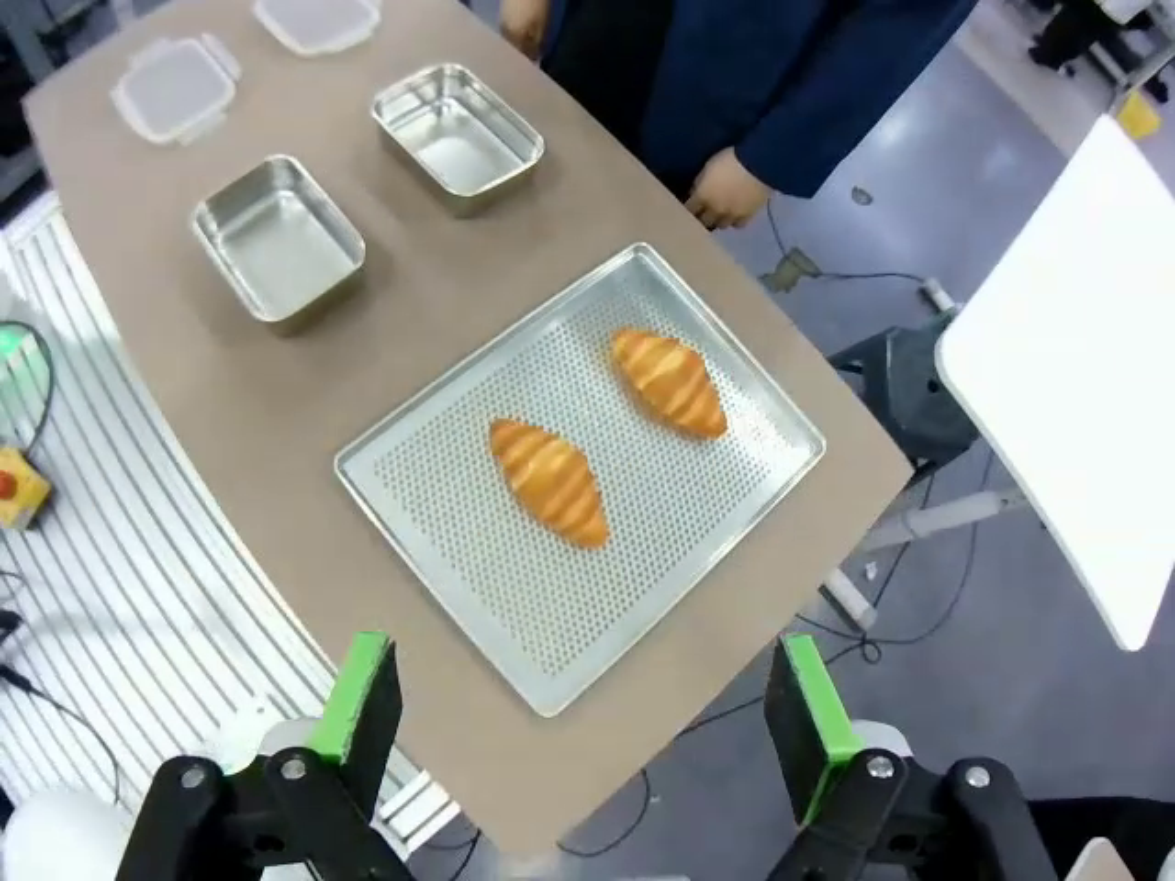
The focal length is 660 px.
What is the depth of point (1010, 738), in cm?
161.6
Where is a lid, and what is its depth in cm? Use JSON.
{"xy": [177, 87], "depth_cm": 65.6}
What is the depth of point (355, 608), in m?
0.559
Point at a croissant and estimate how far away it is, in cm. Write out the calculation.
Pixel: (548, 476)
Edge pixels: (494, 421), (606, 532)
Apparent span = √((606 − 494)² + (532 − 421)²) = 158 px
Physical span ≈ 14.3 cm
Depth = focal length × physical span / apparent span = 660 × 14.3 / 158 = 59.7 cm
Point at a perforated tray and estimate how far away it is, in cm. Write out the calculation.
Pixel: (553, 610)
Edge pixels: (480, 350), (690, 586)
Apparent span = √((690 − 480)² + (586 − 350)²) = 316 px
Physical span ≈ 30.5 cm
Depth = focal length × physical span / apparent span = 660 × 30.5 / 316 = 63.7 cm
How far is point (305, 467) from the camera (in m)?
0.582
